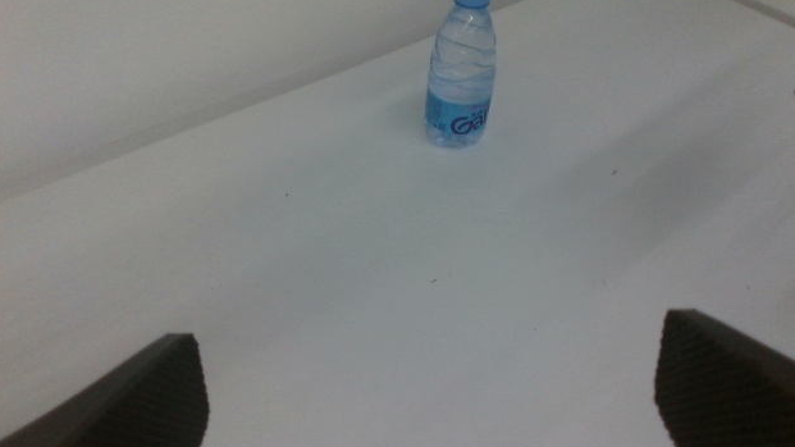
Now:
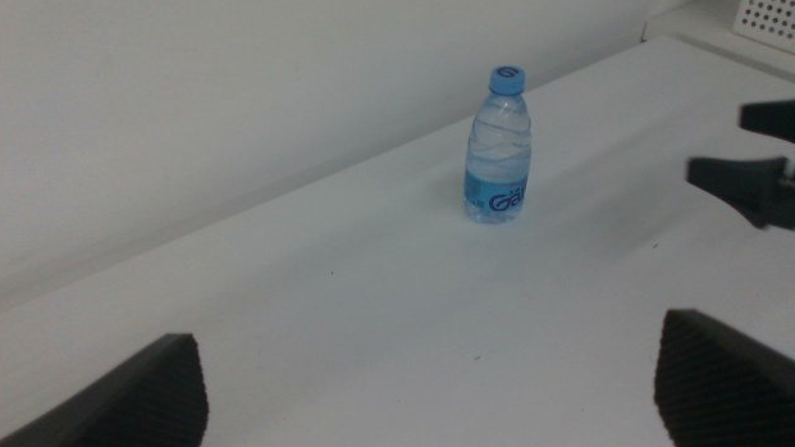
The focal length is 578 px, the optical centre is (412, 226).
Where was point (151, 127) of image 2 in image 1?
[84, 33]
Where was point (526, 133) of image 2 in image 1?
[491, 52]
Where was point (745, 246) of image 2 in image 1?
[701, 174]
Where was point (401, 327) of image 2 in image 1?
[358, 251]
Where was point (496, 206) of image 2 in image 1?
[457, 129]
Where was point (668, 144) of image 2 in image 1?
[632, 70]
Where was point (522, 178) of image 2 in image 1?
[486, 100]
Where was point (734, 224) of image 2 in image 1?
[691, 152]
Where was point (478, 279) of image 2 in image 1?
[437, 204]
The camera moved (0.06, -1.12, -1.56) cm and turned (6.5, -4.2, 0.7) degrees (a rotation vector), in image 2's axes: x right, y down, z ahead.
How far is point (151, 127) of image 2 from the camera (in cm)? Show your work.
In image 1: (84, 33)
Lens distortion: small
With the camera's turn undone = (84, 33) rotated by (-6.5, 4.2, -0.7) degrees = (145, 113)
Shift in y = 113 - 127 = -14 px
Pixels from centre = 113 - 226 = -113 px
Depth = (focal length · move down - pixels from centre · move ahead) / shift = (578 · (-1.12) - (-113) · (-1.56)) / (-14) = (-647.36 - 176.28) / (-14) = -823.64 / (-14) = 58.8 cm
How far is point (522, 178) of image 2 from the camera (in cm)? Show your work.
In image 1: (486, 100)
Lens distortion: small
With the camera's turn undone = (486, 100) rotated by (-6.5, 4.2, -0.7) degrees = (527, 165)
Shift in y = 165 - 178 = -13 px
Pixels from centre = 165 - 226 = -61 px
Depth = (focal length · move down - pixels from centre · move ahead) / shift = (578 · (-1.12) - (-61) · (-1.56)) / (-13) = (-647.36 - 95.16) / (-13) = -742.52 / (-13) = 57.1 cm
